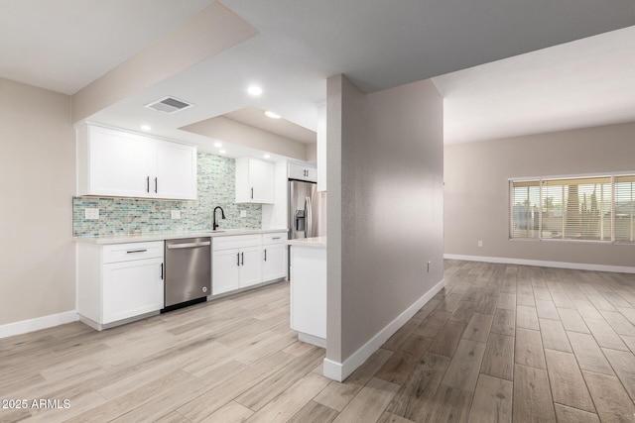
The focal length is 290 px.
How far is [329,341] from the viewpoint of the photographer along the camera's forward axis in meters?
2.12

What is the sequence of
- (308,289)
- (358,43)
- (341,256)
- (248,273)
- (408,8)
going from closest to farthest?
(408,8) → (358,43) → (341,256) → (308,289) → (248,273)

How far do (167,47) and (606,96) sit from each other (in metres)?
5.62

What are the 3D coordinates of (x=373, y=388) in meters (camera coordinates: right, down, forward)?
(0.37, 1.18, 1.94)

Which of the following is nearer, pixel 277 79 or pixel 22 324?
pixel 277 79

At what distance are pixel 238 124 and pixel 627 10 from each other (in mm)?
3788

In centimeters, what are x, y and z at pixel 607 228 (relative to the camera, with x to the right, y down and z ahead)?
(565, 33, 569)

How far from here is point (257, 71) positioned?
2.11 meters

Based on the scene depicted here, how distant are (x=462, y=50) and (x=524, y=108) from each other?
377 cm

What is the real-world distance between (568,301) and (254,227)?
470cm

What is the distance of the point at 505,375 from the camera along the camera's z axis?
2.07 meters

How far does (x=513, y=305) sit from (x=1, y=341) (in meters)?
5.46

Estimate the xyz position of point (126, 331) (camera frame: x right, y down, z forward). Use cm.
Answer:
(-191, 120, 292)

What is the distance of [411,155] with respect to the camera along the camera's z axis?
3.32 metres

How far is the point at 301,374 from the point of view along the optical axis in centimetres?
212

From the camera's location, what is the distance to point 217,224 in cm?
470

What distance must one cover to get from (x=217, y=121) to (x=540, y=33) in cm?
341

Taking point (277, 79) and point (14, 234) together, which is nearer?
point (277, 79)

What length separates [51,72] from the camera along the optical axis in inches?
108

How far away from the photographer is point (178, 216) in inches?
164

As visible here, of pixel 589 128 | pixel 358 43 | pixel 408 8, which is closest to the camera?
pixel 408 8

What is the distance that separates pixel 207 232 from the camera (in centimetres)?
412

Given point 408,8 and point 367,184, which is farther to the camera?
point 367,184
